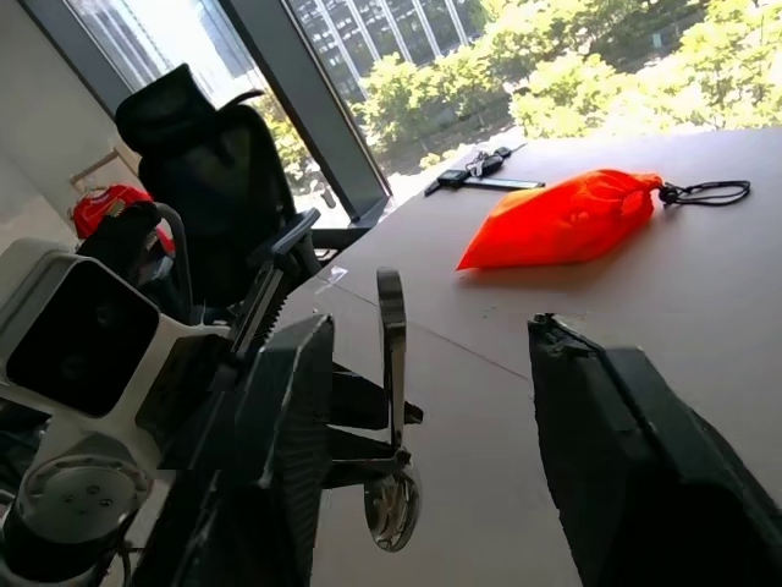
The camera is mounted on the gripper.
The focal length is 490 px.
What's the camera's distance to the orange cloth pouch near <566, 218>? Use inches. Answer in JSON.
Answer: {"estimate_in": 18.0}
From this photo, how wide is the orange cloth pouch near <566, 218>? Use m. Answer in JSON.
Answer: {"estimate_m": 0.077}
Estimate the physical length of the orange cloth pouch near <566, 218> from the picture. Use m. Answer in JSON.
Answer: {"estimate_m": 0.188}
